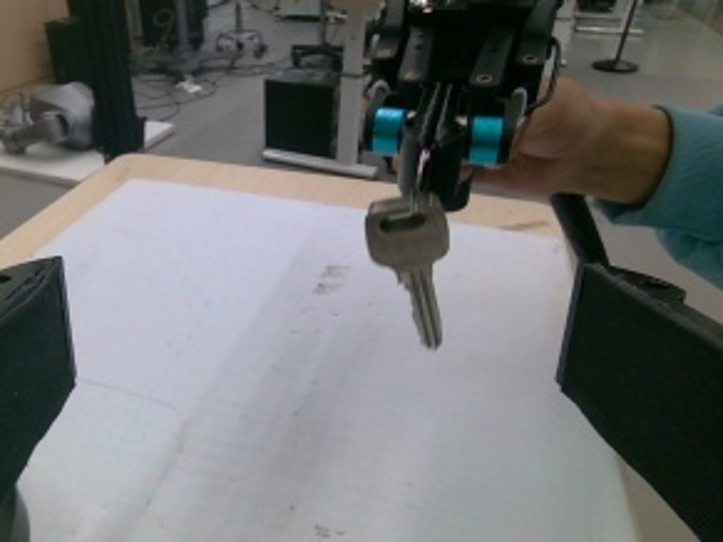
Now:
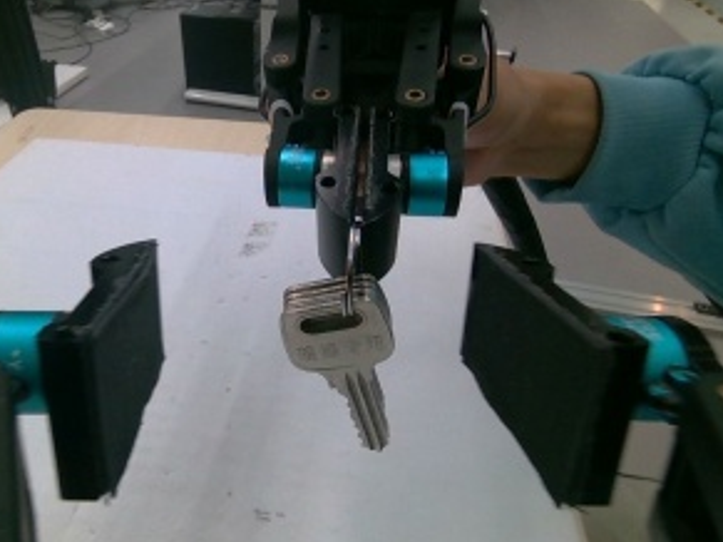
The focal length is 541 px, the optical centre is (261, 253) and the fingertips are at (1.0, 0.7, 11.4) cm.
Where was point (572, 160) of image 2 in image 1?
[642, 184]
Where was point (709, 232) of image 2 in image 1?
out of view
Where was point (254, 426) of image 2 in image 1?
[319, 449]
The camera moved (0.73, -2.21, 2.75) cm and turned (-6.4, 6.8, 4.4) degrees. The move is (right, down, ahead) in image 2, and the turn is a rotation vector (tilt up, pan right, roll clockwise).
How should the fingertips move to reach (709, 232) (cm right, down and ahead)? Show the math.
In image 1: out of view, so can't triangulate
Depth by eye ≈ 25.6 cm
Right of the camera ≈ 21.5 cm
Down from the camera ≈ -1.0 cm
Offset = (right, down, depth) - fingertips = (21.5, -1.0, 25.6) - (1.0, 0.7, 11.4) = (20.5, -1.7, 14.2) cm
Between the fingers? no
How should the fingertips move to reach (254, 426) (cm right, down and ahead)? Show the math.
In image 1: (319, 449)
Lens distortion: small
Corrected for the turn = (319, 449) rotated by (6.4, -6.8, -4.4) degrees = (266, 380)
Parallax in y = 380 - 426 = -46 px
Pixels from centre = 380 - 253 = 127 px
Depth = (focal length * move down - pixels from centre * move ahead) / parallax = (541 * (-2.21) - 127 * 2.75) / (-46) = (-1195.61 - 349.25) / (-46) = -1544.86 / (-46) = 33.6 cm
Right of the camera = (x - centre x) * depth / focal length = (254 - 261) * 33.6 / 541 = -0.4 cm
Down from the camera = (y - centre y) * depth / focal length = (426 - 253) * 33.6 / 541 = 10.7 cm
Offset = (right, down, depth) - fingertips = (-0.4, 10.7, 33.6) - (1.0, 0.7, 11.4) = (-1.4, 10.0, 22.2) cm
Between the fingers? no
